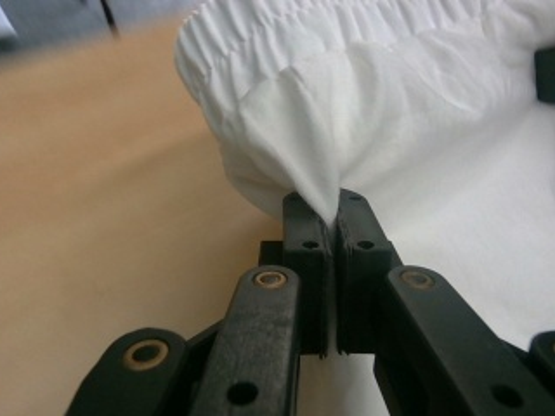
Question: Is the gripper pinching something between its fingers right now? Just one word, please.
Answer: Yes

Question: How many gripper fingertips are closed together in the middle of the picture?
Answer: Two fingertips are closed together there.

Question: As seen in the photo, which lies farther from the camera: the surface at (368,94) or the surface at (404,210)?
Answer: the surface at (404,210)

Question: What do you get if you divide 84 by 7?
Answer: 84 divided by 7 is 12.

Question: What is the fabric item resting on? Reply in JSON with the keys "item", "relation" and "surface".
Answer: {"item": "white fabric", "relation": "on", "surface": "light brown tabletop"}

